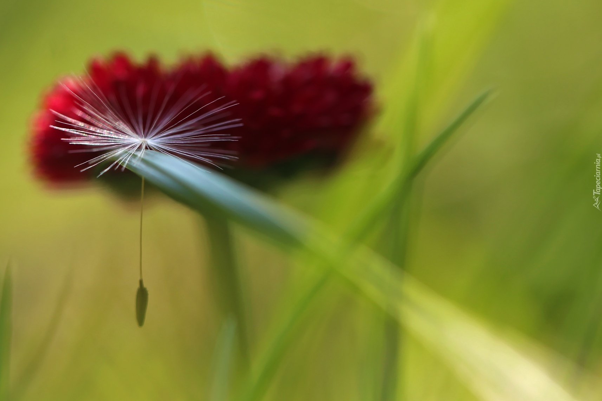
Operator: Can the hand, opened 0.027 m, get around the white feathery pappus at column 145, row 134? Write 1 for yes and 0 for no.
Robot: 1
Operator: What's the camera's distance to the flower stem at column 227, row 276 (m)? Roughly is fine.
Robot: Estimated at 0.05 m.
Operator: What's the distance to the white feathery pappus at column 145, row 134 from the camera position (m)? Roughly is fine.
Robot: Looks like 0.05 m.
